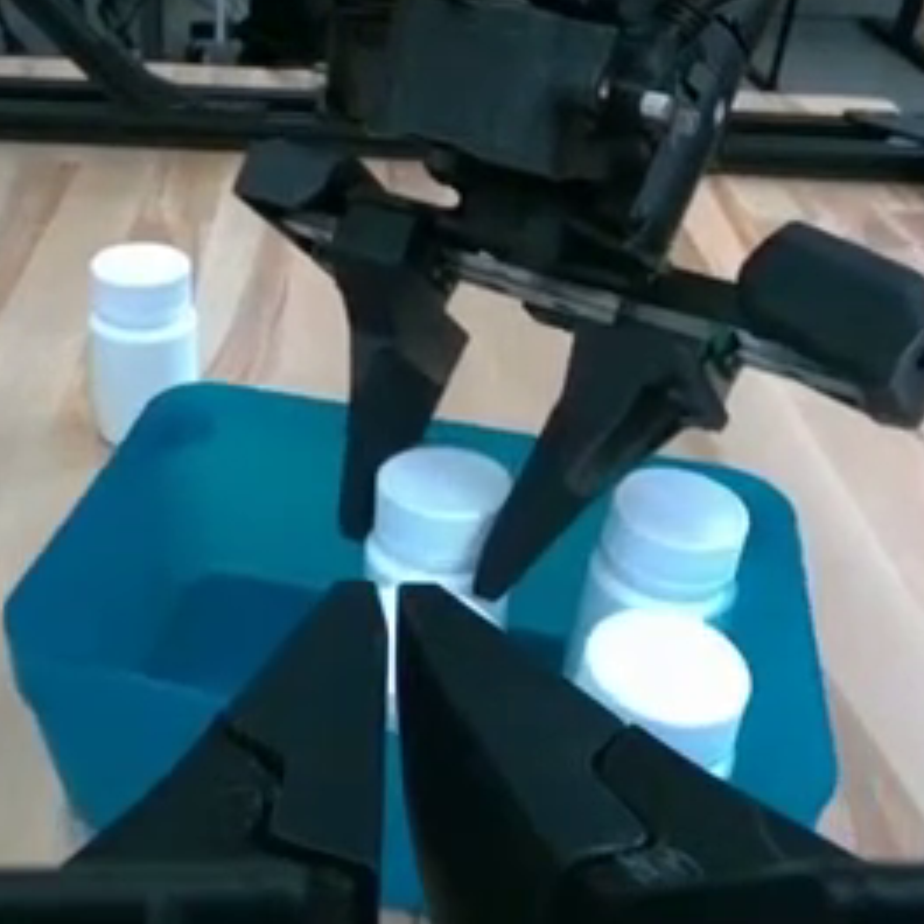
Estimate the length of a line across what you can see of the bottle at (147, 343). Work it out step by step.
True span ≈ 3.9 cm
Edge pixels: (89, 343), (197, 343)
Apparent span = 197 - 89 = 108 px
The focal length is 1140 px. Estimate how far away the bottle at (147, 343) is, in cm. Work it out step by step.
Depth = focal length × true span / apparent span = 1140 × 3.9 / 108 = 41.2 cm
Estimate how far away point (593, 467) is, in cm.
28.3
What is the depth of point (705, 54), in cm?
27.5
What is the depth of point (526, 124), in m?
0.24
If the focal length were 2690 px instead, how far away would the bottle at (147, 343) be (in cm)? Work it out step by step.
Depth = focal length × true span / apparent span = 2690 × 3.9 / 108 = 97.1 cm
